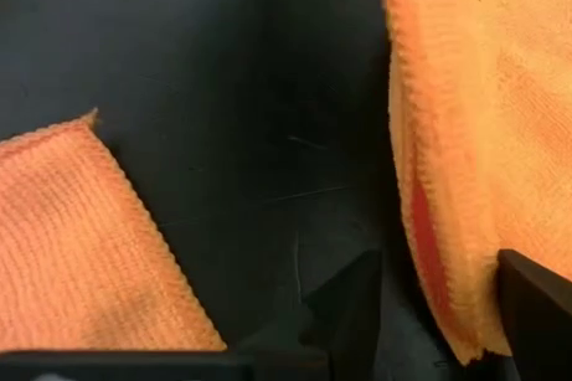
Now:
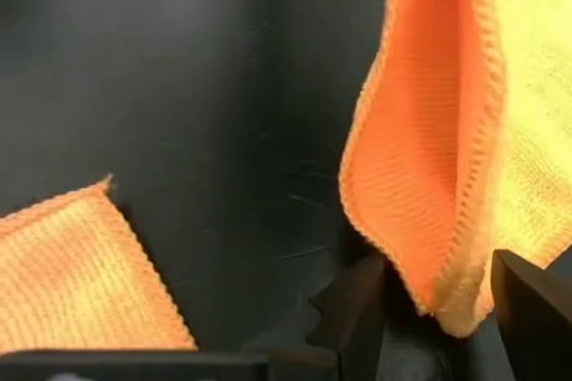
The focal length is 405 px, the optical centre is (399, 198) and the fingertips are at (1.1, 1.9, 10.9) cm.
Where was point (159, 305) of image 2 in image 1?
[149, 243]
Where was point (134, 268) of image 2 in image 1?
[123, 205]
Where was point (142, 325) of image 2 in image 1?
[132, 262]
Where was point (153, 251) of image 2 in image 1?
[142, 189]
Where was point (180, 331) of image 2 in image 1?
[172, 270]
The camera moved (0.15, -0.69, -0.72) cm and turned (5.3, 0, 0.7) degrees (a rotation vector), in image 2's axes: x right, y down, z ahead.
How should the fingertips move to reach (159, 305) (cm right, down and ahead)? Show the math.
Same point in image 1: (149, 243)
Lens distortion: small, but the point shifts too little to triangulate reliably
Estimated depth ≈ 10.0 cm
Right of the camera = (x − centre x) × depth ÷ focal length = (159 − 399) × 10.0 ÷ 405 = -5.9 cm
Down from the camera = (y − centre y) × depth ÷ focal length = (305 − 198) × 10.0 ÷ 405 = 2.6 cm
From the fingertips = (right, down, depth) − fingertips = (-5.9, 2.6, 10.0) − (1.1, 1.9, 10.9) = (-7.0, 0.7, -0.9) cm
Between the fingers? no
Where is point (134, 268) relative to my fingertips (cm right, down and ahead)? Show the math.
Same point in image 1: (123, 205)
Lens distortion: small
With the camera's turn undone = (123, 205) rotated by (-5.3, 0, -0.7) degrees = (122, 246)
Disparity in y = 246 − 268 = -22 px
Pixels from centre = 246 − 198 = 48 px
Depth = (focal length × move down − pixels from centre × move ahead) ÷ disparity = (405 × (-0.69) − 48 × (-0.72)) ÷ (-22) = (-279.45 − (-34.56)) ÷ (-22) = -244.89 ÷ (-22) = 11.1 cm
Right of the camera = (x − centre x) × depth ÷ focal length = (134 − 399) × 11.1 ÷ 405 = -7.3 cm
Down from the camera = (y − centre y) × depth ÷ focal length = (268 − 198) × 11.1 ÷ 405 = 1.9 cm
From the fingertips = (right, down, depth) − fingertips = (-7.3, 1.9, 11.1) − (1.1, 1.9, 10.9) = (-8.4, 0.0, 0.2) cm
Between the fingers? no
